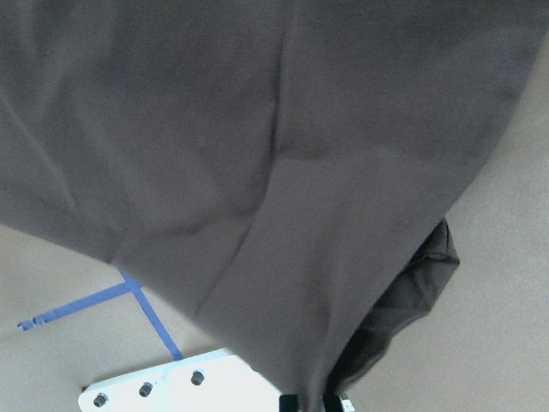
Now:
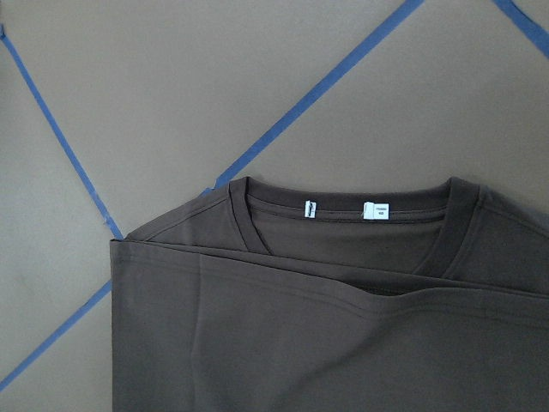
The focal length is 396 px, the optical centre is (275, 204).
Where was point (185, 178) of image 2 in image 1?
out of view
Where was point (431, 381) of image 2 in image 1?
out of view
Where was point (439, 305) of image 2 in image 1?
out of view
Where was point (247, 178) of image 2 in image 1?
out of view
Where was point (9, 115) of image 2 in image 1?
out of view
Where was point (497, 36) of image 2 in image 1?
out of view
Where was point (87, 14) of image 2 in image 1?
out of view
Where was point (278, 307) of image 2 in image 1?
out of view
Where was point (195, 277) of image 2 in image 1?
out of view
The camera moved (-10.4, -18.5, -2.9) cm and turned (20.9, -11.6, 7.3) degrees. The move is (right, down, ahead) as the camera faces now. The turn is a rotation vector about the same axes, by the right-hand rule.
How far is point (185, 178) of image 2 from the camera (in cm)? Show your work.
Same point in image 1: out of view, so can't triangulate
Estimated depth ≈ 38.5 cm
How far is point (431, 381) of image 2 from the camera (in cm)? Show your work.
Same point in image 1: out of view, so can't triangulate
Estimated depth ≈ 29.5 cm
